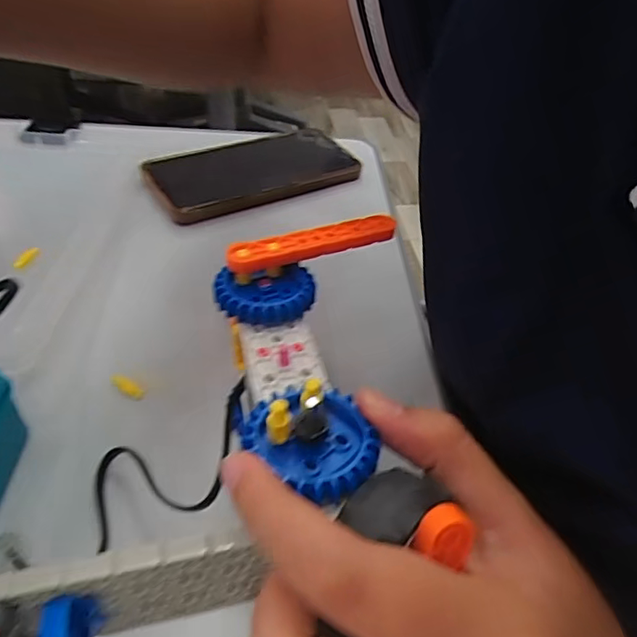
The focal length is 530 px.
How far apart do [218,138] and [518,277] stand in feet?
1.08

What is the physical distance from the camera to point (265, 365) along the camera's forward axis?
187 millimetres

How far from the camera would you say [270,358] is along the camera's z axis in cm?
18.9

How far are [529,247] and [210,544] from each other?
0.540 feet

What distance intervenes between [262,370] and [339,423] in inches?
1.49

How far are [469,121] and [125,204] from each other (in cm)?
28.0

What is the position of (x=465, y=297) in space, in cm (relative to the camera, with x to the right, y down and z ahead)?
(6.5, -0.9, 23.6)

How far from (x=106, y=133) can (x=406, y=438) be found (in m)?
0.40

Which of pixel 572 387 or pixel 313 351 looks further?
pixel 572 387

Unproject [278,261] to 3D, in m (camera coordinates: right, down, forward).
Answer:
(-0.015, -0.022, 0.207)

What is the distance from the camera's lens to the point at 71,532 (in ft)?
0.68

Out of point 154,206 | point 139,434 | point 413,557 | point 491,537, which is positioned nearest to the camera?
point 413,557

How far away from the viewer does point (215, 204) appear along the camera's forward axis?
36.8 centimetres

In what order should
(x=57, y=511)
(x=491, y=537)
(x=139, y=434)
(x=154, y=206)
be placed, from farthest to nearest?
(x=154, y=206) > (x=139, y=434) > (x=57, y=511) > (x=491, y=537)

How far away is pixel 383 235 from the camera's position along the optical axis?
8.86 inches

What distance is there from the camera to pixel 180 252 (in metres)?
0.34

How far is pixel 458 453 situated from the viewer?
0.15 m

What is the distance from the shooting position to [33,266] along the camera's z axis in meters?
0.29

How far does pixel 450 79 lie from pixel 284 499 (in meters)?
0.15

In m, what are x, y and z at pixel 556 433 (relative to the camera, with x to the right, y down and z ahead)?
(0.101, 0.049, 0.225)

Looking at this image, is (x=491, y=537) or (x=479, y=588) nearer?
(x=479, y=588)

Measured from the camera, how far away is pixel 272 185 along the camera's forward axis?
1.373 feet

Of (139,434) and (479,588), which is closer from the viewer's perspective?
(479,588)
